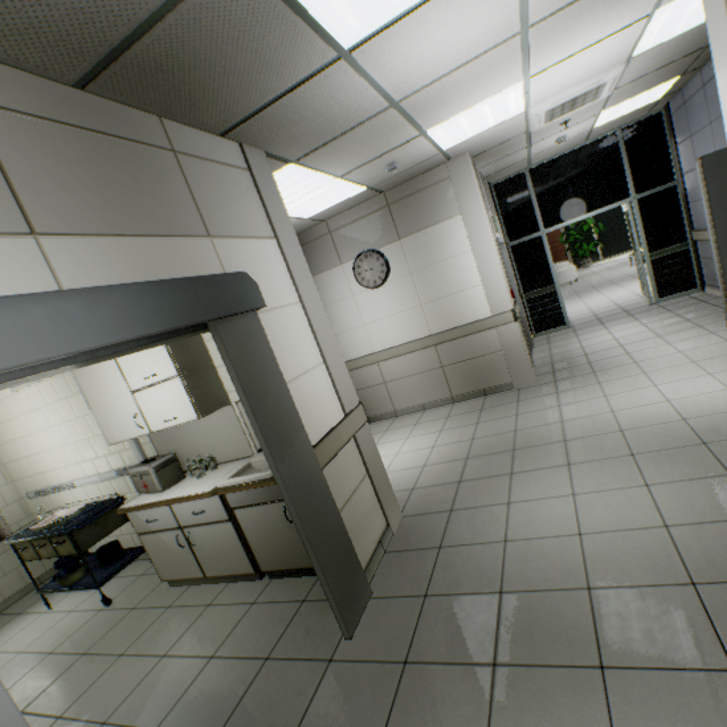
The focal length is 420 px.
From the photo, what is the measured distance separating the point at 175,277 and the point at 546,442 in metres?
3.65

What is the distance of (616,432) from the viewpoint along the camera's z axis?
390 cm

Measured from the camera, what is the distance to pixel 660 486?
2.93 meters

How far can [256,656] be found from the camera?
2754 mm

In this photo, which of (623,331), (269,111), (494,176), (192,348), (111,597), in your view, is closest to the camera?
(269,111)

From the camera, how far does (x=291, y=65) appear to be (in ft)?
8.13

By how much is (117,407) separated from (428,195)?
4.66 m

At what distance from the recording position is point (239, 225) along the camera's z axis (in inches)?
114

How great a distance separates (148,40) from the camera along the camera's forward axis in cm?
194

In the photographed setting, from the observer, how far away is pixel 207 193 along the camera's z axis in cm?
271

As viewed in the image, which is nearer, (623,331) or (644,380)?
(644,380)

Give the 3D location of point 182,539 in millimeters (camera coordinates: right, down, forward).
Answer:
(-1641, 1610, 3809)

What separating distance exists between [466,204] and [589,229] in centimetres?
1584

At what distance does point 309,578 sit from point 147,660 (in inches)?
51.7

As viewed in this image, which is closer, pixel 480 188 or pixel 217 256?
pixel 217 256

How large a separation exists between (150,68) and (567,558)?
352 cm

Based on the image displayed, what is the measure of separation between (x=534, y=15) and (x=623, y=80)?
302cm

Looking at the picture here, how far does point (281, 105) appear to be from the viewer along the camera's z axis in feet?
9.36

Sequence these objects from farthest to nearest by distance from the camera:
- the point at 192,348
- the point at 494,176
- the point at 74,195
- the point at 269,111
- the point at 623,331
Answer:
the point at 494,176
the point at 623,331
the point at 192,348
the point at 269,111
the point at 74,195

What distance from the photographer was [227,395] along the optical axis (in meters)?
3.90

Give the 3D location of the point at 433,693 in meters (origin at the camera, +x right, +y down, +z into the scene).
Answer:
(0.36, 1.67, 2.04)

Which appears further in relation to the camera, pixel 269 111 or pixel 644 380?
pixel 644 380

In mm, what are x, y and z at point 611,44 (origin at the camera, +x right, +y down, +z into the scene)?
(2190, -2798, 3842)
